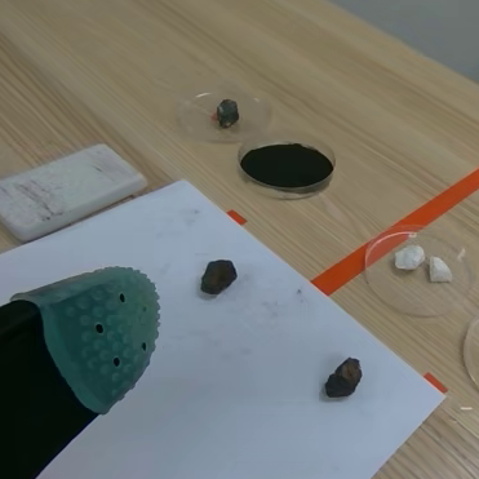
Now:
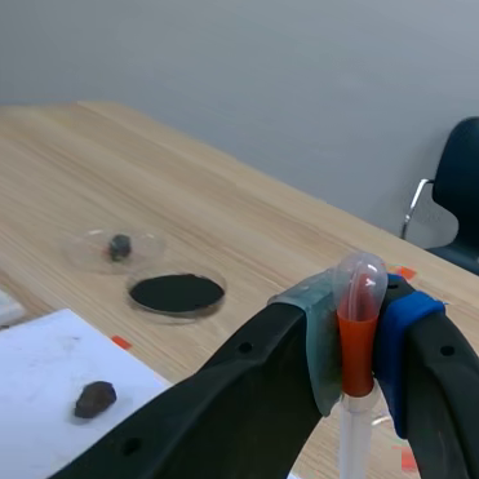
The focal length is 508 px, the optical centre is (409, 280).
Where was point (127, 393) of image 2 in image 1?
[245, 270]
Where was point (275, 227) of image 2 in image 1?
[382, 91]
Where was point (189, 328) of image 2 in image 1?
[300, 204]
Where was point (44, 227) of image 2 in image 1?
[155, 90]
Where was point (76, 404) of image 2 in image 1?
[202, 280]
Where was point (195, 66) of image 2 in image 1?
out of view
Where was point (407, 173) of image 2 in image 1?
out of view
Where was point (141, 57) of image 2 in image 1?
out of view
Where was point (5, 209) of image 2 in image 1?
[118, 70]
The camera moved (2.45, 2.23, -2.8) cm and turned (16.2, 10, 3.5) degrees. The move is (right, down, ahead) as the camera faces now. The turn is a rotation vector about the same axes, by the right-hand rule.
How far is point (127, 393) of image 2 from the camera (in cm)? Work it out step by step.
In image 1: (245, 270)
Lens distortion: too large to triangulate
Depth ≈ 37.6 cm
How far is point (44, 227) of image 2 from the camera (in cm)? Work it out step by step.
In image 1: (155, 90)
Lens distortion: too large to triangulate
Depth ≈ 52.7 cm
